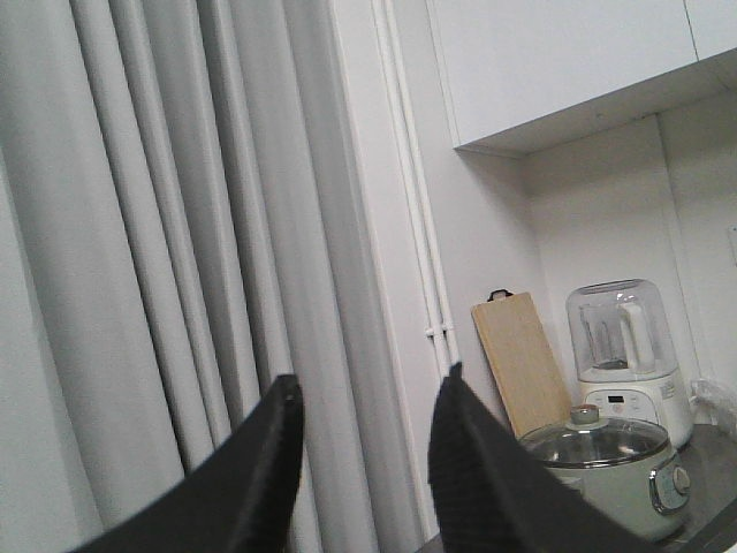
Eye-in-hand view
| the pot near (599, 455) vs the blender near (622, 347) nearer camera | The pot |
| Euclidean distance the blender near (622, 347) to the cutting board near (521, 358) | 0.22m |
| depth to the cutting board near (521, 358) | 1.31m |
